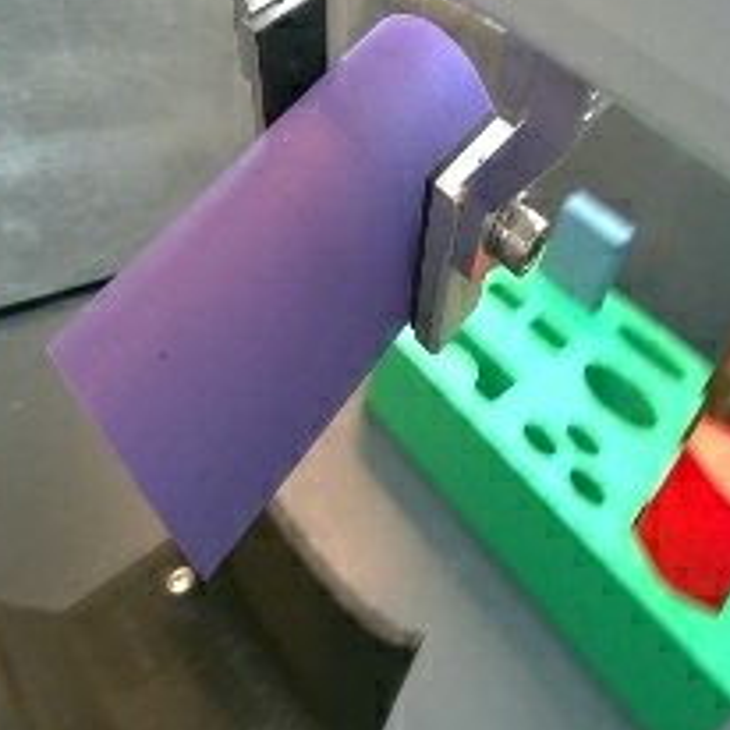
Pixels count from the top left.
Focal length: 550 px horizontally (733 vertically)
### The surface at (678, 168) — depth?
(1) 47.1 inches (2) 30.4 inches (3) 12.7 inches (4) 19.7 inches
(4) 19.7 inches

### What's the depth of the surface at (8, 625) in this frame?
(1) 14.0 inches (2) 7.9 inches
(2) 7.9 inches

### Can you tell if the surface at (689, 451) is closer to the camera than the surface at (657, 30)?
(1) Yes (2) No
(2) No

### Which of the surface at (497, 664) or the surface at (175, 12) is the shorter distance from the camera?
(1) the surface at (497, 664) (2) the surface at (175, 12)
(1) the surface at (497, 664)

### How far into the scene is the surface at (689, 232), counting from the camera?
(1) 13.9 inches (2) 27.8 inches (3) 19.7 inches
(3) 19.7 inches

